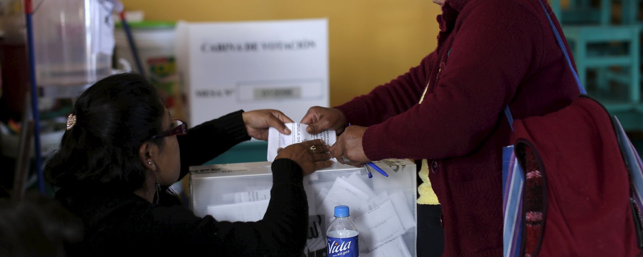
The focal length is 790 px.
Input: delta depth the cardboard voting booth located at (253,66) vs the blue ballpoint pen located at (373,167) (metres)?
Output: 1.47
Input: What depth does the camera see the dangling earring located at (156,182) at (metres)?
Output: 1.53
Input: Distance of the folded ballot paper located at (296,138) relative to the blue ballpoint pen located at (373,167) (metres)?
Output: 0.20
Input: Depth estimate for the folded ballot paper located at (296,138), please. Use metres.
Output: 1.64
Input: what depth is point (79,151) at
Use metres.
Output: 1.42
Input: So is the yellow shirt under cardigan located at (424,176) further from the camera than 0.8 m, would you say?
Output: Yes
